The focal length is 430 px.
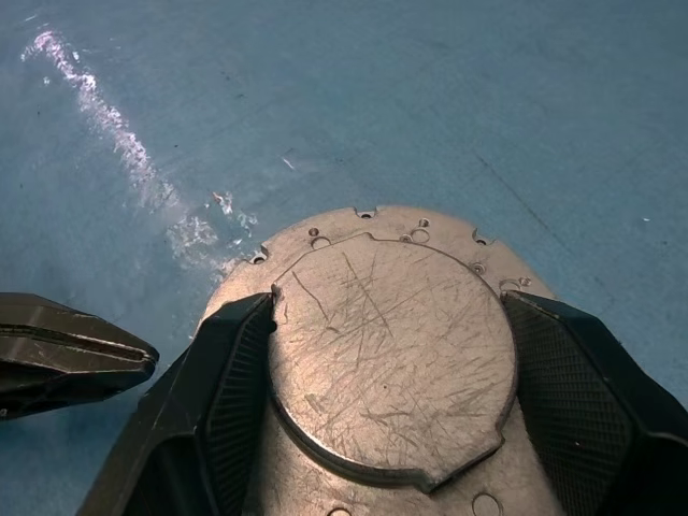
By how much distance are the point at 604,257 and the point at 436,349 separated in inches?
3.84

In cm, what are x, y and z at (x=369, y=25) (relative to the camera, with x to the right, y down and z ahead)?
(1.8, -13.9, 25.2)

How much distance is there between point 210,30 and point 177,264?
180mm

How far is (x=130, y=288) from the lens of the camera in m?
0.165

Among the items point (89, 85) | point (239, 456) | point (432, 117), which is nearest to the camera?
point (239, 456)

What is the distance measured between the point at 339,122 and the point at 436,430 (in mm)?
162

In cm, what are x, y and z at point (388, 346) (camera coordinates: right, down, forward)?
(1.1, 2.0, 9.2)

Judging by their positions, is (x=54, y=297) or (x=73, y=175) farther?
(x=73, y=175)

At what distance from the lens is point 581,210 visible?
0.163 meters

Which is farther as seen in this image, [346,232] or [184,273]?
[184,273]

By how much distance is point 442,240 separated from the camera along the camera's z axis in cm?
11.3

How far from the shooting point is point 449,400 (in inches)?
3.31

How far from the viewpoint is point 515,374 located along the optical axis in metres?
0.086

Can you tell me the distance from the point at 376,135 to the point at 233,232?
8.0cm

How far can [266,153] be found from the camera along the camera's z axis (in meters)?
0.201

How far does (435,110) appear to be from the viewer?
20.3 cm

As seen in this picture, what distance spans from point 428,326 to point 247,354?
4.0 cm

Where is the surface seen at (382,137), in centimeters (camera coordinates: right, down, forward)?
(2.0, -5.6, 19.7)

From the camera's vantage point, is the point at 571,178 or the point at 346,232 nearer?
the point at 346,232

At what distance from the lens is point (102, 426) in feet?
0.440

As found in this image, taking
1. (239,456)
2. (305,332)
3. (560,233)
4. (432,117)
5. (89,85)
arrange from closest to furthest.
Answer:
1. (239,456)
2. (305,332)
3. (560,233)
4. (432,117)
5. (89,85)

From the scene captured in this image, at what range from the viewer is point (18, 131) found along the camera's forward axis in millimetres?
232

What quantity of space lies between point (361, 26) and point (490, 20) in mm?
74
